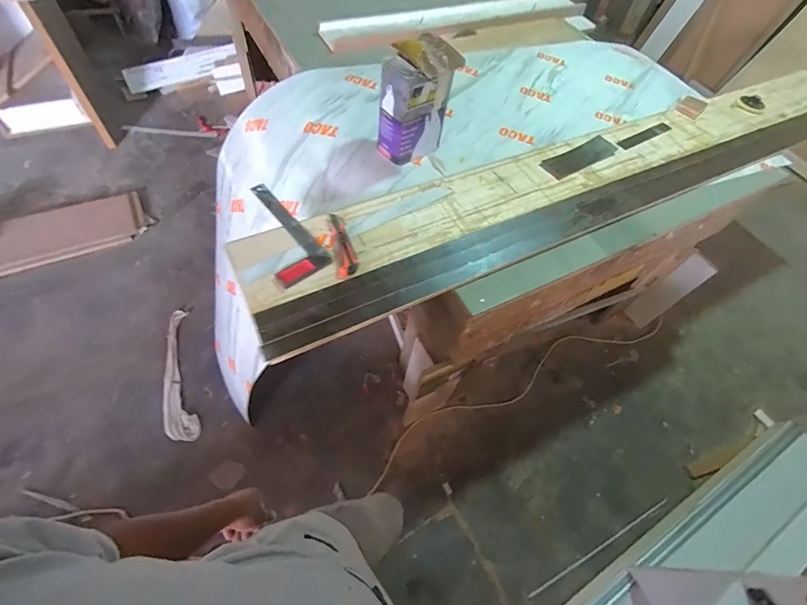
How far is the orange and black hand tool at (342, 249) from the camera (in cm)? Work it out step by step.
Opposite edges: (335, 214), (344, 278)
Actual size across the line of sight ≈ 14.7 cm
Apparent size = √((344 - 335)² + (278 - 214)²) = 65 px
Focal length ≈ 380 px
Depth = focal length × actual size / apparent size = 380 × 14.7 / 65 = 85.9 cm
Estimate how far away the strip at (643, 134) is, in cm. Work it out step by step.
Opposite edges: (620, 146), (668, 125)
Actual size across the line of sight ≈ 17.0 cm
Apparent size = √((668 - 620)² + (146 - 125)²) = 52 px
Depth = focal length × actual size / apparent size = 380 × 17.0 / 52 = 124.2 cm
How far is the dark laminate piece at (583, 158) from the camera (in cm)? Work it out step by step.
Opposite edges: (546, 172), (610, 142)
Actual size across the line of sight ≈ 20.9 cm
Apparent size = √((610 - 546)² + (172 - 142)²) = 71 px
Depth = focal length × actual size / apparent size = 380 × 20.9 / 71 = 111.9 cm
